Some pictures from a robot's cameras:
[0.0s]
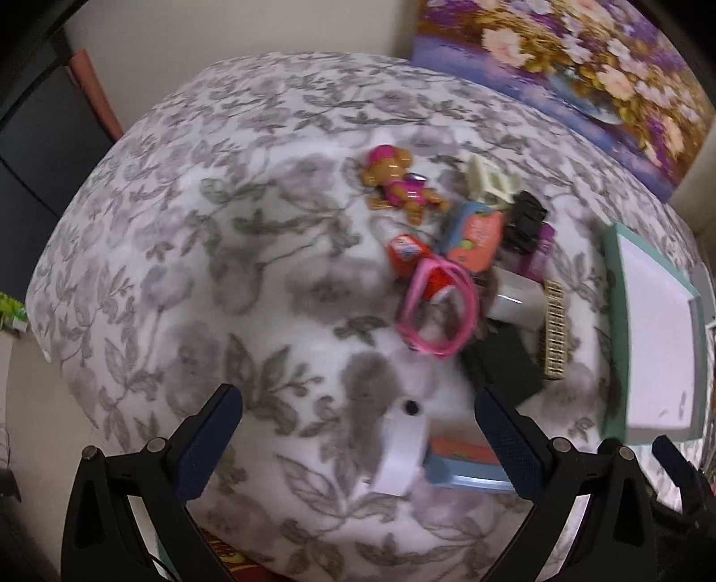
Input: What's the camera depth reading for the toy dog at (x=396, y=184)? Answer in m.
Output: approx. 0.205 m
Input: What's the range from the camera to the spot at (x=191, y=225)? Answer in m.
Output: approx. 0.224 m
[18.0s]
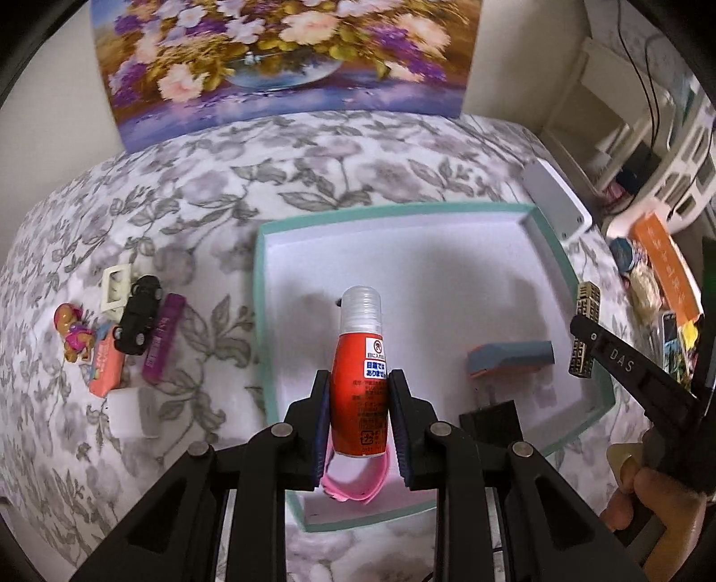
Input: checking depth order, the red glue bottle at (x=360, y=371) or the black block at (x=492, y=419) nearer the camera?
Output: the red glue bottle
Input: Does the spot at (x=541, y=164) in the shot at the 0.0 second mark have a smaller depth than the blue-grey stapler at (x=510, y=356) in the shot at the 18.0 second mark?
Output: no
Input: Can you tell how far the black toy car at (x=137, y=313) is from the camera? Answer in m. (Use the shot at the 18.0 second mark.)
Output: approx. 0.180 m
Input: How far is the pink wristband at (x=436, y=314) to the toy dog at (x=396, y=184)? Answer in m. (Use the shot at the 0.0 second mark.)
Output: approx. 0.108 m
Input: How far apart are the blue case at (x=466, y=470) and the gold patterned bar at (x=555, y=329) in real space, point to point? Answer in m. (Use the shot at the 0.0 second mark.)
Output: approx. 0.129 m
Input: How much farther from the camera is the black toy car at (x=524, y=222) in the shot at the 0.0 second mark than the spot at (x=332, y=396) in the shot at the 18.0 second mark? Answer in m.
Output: 0.086 m
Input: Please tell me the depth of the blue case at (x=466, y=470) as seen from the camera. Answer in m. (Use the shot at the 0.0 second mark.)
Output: approx. 0.124 m
